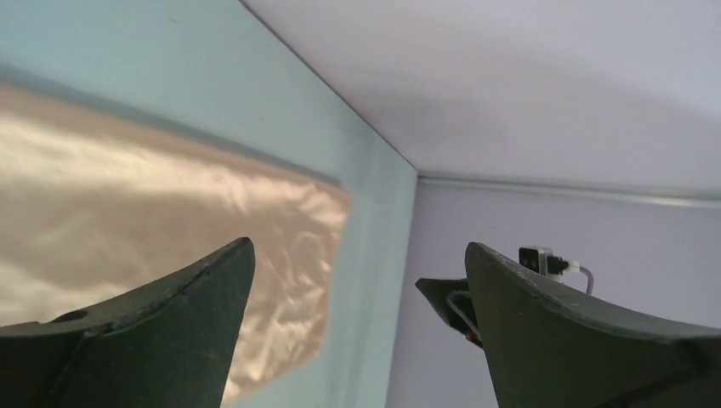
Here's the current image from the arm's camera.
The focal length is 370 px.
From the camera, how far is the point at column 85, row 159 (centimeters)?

Depth: 21.9 cm.

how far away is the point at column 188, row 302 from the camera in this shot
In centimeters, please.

Estimated at 9.3 cm.

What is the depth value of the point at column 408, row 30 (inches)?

Roughly 13.5 in from the viewpoint.

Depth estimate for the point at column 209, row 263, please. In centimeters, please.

Maybe 11.2 cm.

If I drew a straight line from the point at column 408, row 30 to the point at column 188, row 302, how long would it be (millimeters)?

About 328 mm apart.

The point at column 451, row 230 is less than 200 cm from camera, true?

Yes.

